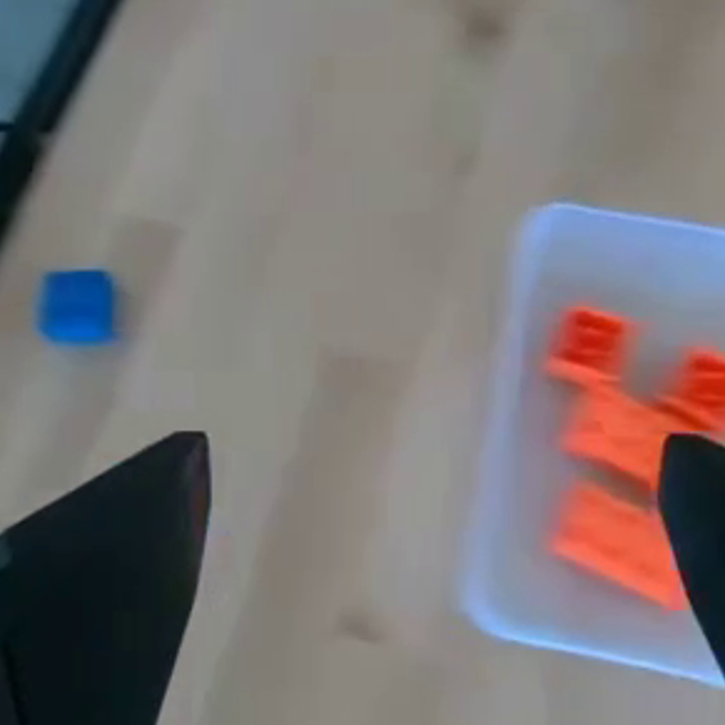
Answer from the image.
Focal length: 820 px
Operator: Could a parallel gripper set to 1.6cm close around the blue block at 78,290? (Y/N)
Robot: N
